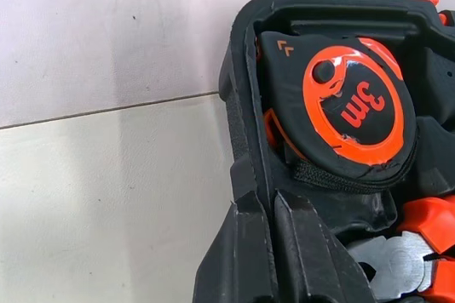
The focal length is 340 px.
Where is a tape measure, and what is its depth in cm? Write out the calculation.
Position in the image: (340, 105)
Endpoints: (337, 40), (337, 186)
Size in the image = 186 − 40 = 146 px
True size ≈ 4.9 cm
Depth = focal length × true size ÷ size in the image = 340 × 4.9 ÷ 146 = 11.4 cm
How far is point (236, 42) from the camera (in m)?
0.10
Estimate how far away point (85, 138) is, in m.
0.12
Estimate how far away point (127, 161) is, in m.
0.12
